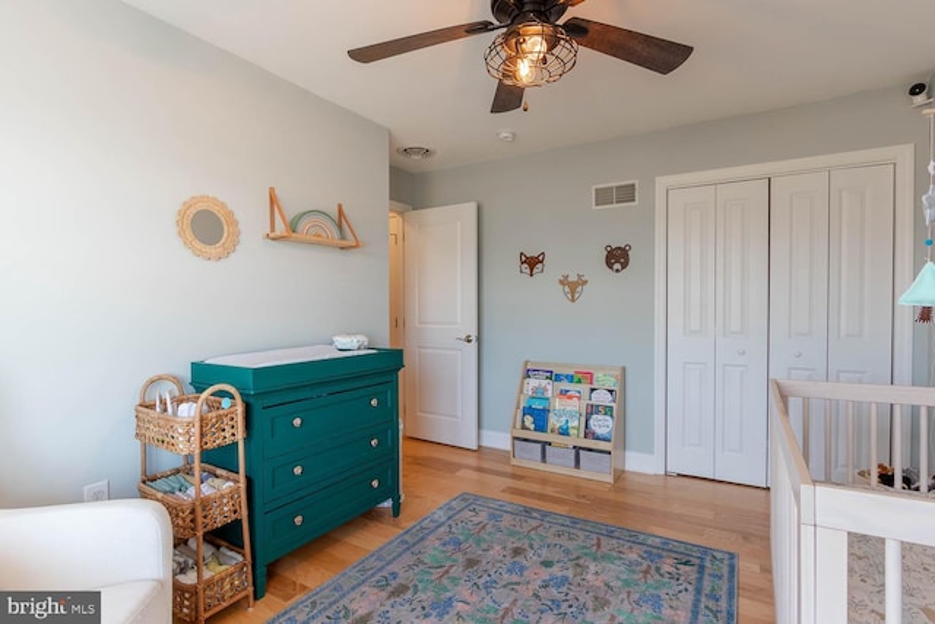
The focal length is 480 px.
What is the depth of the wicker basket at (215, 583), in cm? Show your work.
Endpoints: (206, 540), (205, 619)
True size ≈ 29.0 cm
Size in pixels = √((206 - 205)² + (619 - 540)²) = 79 px
Distance from the camera = focal length × true size / size in pixels = 480 × 29.0 / 79 = 176.2 cm
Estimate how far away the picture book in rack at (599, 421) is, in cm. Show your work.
Endpoints: (599, 404), (599, 441)
True size ≈ 25.6 cm
Size in pixels = 441 - 404 = 37 px
Distance from the camera = focal length × true size / size in pixels = 480 × 25.6 / 37 = 332.1 cm
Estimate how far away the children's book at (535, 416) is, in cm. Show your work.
Endpoints: (534, 396), (535, 431)
True size ≈ 26.1 cm
Size in pixels = √((535 - 534)² + (431 - 396)²) = 35 px
Distance from the camera = focal length × true size / size in pixels = 480 × 26.1 / 35 = 357.9 cm
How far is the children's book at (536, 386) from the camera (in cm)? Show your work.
Endpoints: (523, 386), (552, 389)
True size ≈ 22.1 cm
Size in pixels = √((552 - 523)² + (389 - 386)²) = 29 px
Distance from the camera = focal length × true size / size in pixels = 480 × 22.1 / 29 = 365.8 cm
